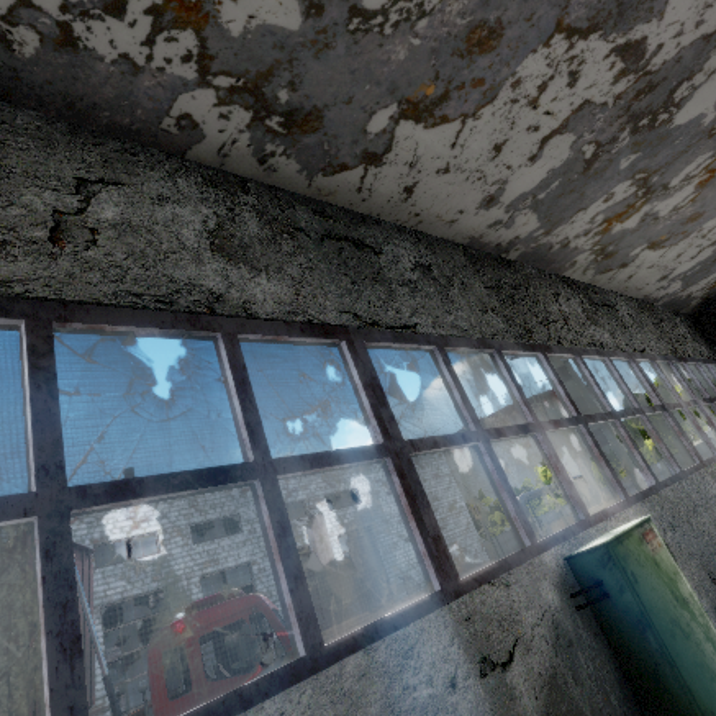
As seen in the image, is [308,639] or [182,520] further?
[182,520]

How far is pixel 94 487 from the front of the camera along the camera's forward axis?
3013 millimetres

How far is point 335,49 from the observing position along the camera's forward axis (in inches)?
172

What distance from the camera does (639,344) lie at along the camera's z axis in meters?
11.4

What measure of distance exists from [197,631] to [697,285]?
15.2 meters

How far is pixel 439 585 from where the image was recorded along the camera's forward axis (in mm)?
4189

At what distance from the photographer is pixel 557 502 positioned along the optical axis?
58.1 metres

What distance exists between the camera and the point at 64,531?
2.83m

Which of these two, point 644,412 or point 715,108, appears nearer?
point 715,108

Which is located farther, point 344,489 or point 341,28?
point 344,489

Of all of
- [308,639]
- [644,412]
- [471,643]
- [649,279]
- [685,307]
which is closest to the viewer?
[308,639]

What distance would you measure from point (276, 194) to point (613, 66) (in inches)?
165

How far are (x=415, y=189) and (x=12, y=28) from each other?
4.30 meters

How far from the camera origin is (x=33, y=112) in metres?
4.04

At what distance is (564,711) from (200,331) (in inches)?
159

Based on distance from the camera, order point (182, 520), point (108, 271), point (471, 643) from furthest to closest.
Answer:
point (182, 520) > point (471, 643) > point (108, 271)

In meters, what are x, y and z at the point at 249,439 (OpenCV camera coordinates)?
(-0.75, 0.55, 3.79)

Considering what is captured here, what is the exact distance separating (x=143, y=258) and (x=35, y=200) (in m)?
0.77

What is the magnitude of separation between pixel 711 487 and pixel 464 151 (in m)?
7.54

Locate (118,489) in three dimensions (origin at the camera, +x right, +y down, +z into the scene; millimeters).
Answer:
(-1326, 711, 3088)

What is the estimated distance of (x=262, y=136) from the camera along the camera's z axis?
4968 mm

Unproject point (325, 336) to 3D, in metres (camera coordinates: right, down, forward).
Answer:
(-0.30, -0.22, 4.88)

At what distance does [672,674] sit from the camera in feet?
15.2
